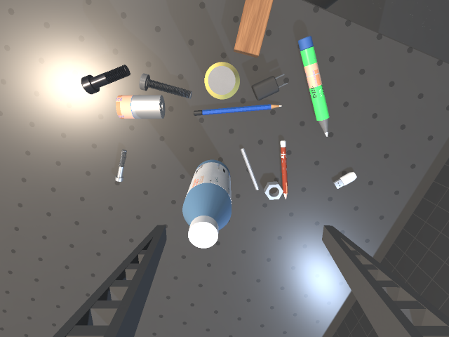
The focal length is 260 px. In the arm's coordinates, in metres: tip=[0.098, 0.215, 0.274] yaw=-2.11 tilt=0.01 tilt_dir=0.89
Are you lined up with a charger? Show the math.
Charger: at (266, 88)
Where the gripper would land: (232, 128)
Offset right in the image: about 0.045 m
Offset up in the image: about 0.059 m
Image right, in the arm's axes = (cos(yaw), sin(yaw)) = (cos(-2.11), sin(-2.11)) = (-0.513, -0.858)
Image up, in the arm's axes = (-sin(yaw), cos(yaw)) = (0.858, -0.513)
Move = offset right * image right + offset up * image up = 0.045 * (-0.513, -0.858) + 0.059 * (0.858, -0.513) = (0.028, -0.069) m
Target = tip + move = (0.098, 0.215) + (0.028, -0.069) = (0.126, 0.146) m
Distance to move = sqrt(0.028^2 + (-0.069)^2) = 0.074 m
Lined up (within 0.02 m)? 0.074 >= 0.02, so no
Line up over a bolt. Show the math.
Bolt: at (162, 86)
Where the gripper would land: (232, 128)
Offset right in the image: about -0.099 m
Offset up in the image: about 0.061 m
Image right, in the arm's axes = (cos(yaw), sin(yaw)) = (cos(-2.11), sin(-2.11)) = (-0.513, -0.858)
Image up, in the arm's axes = (-sin(yaw), cos(yaw)) = (0.858, -0.513)
Move = offset right * image right + offset up * image up = -0.099 * (-0.513, -0.858) + 0.061 * (0.858, -0.513) = (0.103, 0.054) m
Target = tip + move = (0.098, 0.215) + (0.103, 0.054) = (0.201, 0.269) m
Distance to move = sqrt(0.103^2 + 0.054^2) = 0.116 m
Lined up before moving (within 0.02 m)? 0.116 >= 0.02, so no
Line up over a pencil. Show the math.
Pencil: at (235, 109)
Where the gripper would land: (232, 128)
Offset right in the image: about 0.004 m
Offset up in the image: about 0.028 m
Image right, in the arm's axes = (cos(yaw), sin(yaw)) = (cos(-2.11), sin(-2.11)) = (-0.513, -0.858)
Image up, in the arm's axes = (-sin(yaw), cos(yaw)) = (0.858, -0.513)
Move = offset right * image right + offset up * image up = 0.004 * (-0.513, -0.858) + 0.028 * (0.858, -0.513) = (0.022, -0.018) m
Target = tip + move = (0.098, 0.215) + (0.022, -0.018) = (0.120, 0.197) m
Distance to move = sqrt(0.022^2 + (-0.018)^2) = 0.028 m
Lined up before moving (within 0.02 m)? 0.028 >= 0.02, so no
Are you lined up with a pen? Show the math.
Pen: at (284, 168)
Where the gripper would land: (232, 128)
Offset right in the image: about 0.082 m
Offset up in the image: about -0.061 m
Image right, in the arm's axes = (cos(yaw), sin(yaw)) = (cos(-2.11), sin(-2.11)) = (-0.513, -0.858)
Image up, in the arm's axes = (-sin(yaw), cos(yaw)) = (0.858, -0.513)
Move = offset right * image right + offset up * image up = 0.082 * (-0.513, -0.858) + (-0.061) * (0.858, -0.513) = (-0.094, -0.039) m
Target = tip + move = (0.098, 0.215) + (-0.094, -0.039) = (0.004, 0.176) m
Distance to move = sqrt((-0.094)^2 + (-0.039)^2) = 0.102 m
Lined up (within 0.02 m)? 0.102 >= 0.02, so no
